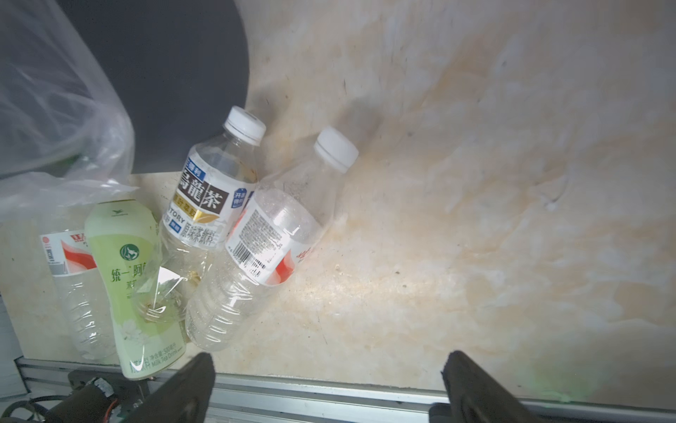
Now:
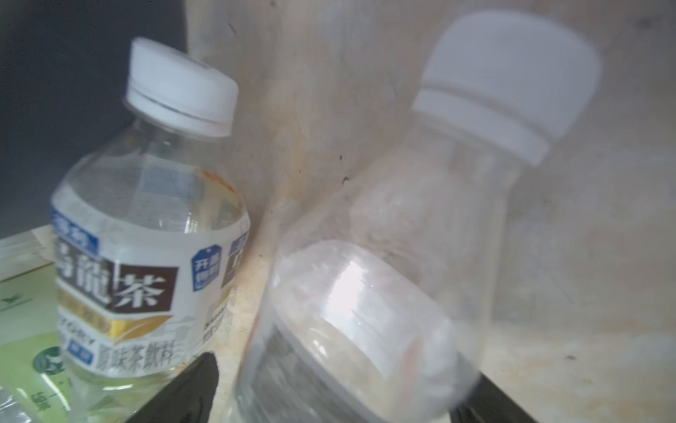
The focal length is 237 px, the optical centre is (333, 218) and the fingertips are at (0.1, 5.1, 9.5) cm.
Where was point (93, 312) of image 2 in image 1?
[190, 205]
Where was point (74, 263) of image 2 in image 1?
[190, 183]
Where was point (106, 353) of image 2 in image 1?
[188, 227]
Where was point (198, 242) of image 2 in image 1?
[239, 184]
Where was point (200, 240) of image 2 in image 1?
[240, 184]
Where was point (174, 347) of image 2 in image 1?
[214, 236]
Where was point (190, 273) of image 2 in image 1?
[232, 197]
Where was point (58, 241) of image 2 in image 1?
[186, 173]
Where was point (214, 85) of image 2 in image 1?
[257, 126]
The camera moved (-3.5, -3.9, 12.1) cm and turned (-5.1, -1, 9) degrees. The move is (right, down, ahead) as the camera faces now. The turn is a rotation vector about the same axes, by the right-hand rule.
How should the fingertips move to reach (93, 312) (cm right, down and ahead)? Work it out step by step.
In image 1: (190, 205)
Lens distortion: small, but non-square pixels can throw off triangulation
Depth by eye ≈ 8.3 cm
Right of the camera ≈ -8.4 cm
Down from the camera ≈ 3.1 cm
Offset = (right, down, depth) - fingertips = (-8.4, 3.1, 8.3) - (0.1, 5.1, 9.5) = (-8.5, -2.0, -1.2) cm
Is that point where the fingertips would close? no
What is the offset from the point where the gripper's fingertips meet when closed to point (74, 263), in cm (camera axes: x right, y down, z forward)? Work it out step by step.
In image 1: (190, 183)
Lens distortion: small
Corrected for the turn = (190, 183) rotated by (5.1, 1, -9) degrees = (188, 184)
Disparity in x = 188 - 74 = 114 px
Pixels from centre = 188 - 333 = -145 px
Depth = (focal length · move right - pixels from centre · move ahead) / disparity = (237 · (-3.5) - (-145) · 12.1) / 114 = (-829.5 - (-1754.5)) / 114 = 925 / 114 = 8.1 cm
Right of the camera = (x - centre x) · depth / focal length = (74 - 333) · 8.1 / 237 = -8.9 cm
Down from the camera = (y - centre y) · depth / focal length = (263 - 218) · 8.1 / 237 = 1.5 cm
Offset = (right, down, depth) - fingertips = (-8.9, 1.5, 8.1) - (0.1, 5.1, 9.5) = (-9.0, -3.6, -1.4) cm
Is that point where the fingertips would close? no
